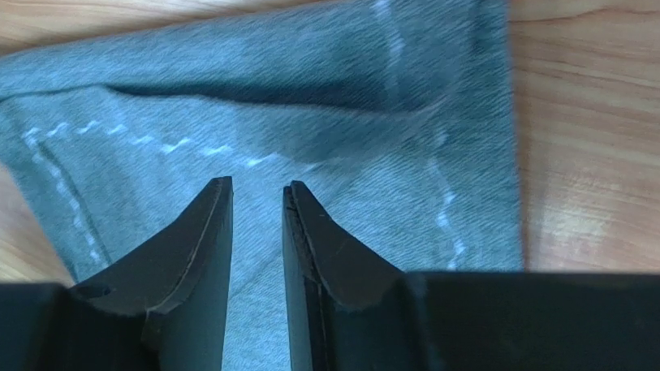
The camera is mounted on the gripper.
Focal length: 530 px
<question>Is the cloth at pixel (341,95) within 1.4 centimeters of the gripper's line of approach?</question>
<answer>No.</answer>
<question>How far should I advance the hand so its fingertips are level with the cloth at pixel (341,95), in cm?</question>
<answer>3.2</answer>
